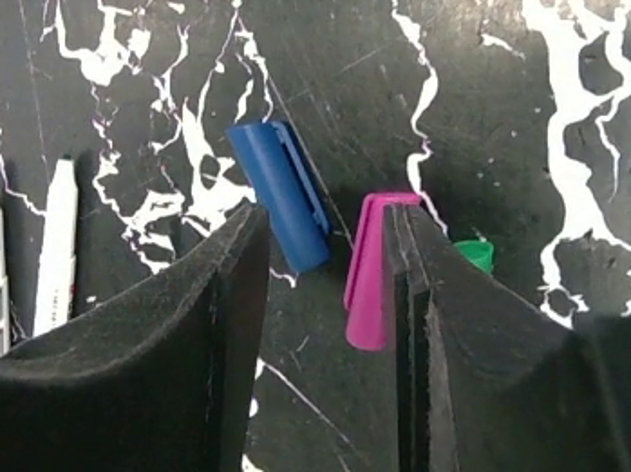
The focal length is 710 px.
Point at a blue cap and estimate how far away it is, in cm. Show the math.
Location: (266, 149)
Endpoints: (253, 122), (322, 262)
Span in pixels = √((322 − 253)² + (262 − 122)²) = 156 px
Physical span ≈ 4.0 cm
Distance from the camera = focal length × physical span / span in pixels = 710 × 4.0 / 156 = 18.2 cm
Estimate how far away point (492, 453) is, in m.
0.05
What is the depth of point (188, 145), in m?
0.20
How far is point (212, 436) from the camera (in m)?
0.09
